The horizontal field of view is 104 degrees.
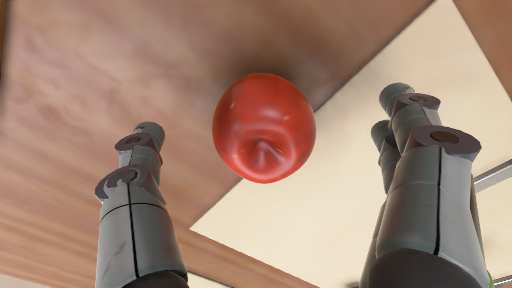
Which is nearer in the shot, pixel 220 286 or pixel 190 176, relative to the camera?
pixel 190 176

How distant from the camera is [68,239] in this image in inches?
11.62

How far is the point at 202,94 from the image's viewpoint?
0.164m

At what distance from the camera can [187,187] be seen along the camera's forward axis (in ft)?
0.741

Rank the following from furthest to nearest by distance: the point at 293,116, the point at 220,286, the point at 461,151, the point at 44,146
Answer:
the point at 220,286 > the point at 44,146 > the point at 293,116 > the point at 461,151

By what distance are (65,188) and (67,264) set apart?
0.208m

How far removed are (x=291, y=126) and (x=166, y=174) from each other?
163 mm

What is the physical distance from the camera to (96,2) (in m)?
0.132

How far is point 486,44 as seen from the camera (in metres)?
0.138

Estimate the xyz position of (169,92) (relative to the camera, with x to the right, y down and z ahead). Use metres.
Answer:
(-0.070, -0.042, 0.164)

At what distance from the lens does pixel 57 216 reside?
0.867 feet

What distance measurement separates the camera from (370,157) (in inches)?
7.46

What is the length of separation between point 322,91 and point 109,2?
0.520 ft

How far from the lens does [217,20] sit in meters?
0.135

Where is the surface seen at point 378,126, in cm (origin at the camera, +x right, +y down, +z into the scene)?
(7.4, -1.1, 12.3)

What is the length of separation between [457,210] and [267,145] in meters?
0.089

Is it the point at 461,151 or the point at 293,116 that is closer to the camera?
the point at 461,151

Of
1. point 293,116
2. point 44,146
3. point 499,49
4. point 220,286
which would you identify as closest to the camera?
point 293,116

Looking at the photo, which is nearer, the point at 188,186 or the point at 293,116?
the point at 293,116

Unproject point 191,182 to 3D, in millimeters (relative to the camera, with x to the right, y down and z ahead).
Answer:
(-70, 42, 221)

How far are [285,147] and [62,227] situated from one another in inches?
13.59

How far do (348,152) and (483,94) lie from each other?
0.339 ft

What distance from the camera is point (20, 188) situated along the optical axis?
236 millimetres
